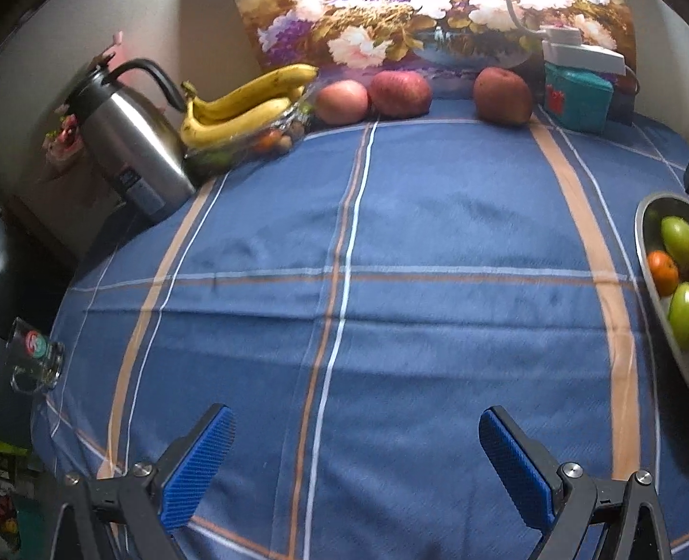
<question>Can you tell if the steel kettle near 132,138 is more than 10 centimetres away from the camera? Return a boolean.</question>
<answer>true</answer>
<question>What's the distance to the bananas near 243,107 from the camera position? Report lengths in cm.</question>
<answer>around 34.9 centimetres</answer>
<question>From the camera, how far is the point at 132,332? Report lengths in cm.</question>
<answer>around 27.0 centimetres</answer>
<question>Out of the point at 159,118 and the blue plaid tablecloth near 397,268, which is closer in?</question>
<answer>the blue plaid tablecloth near 397,268</answer>
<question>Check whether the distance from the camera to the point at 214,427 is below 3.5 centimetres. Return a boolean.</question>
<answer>false</answer>
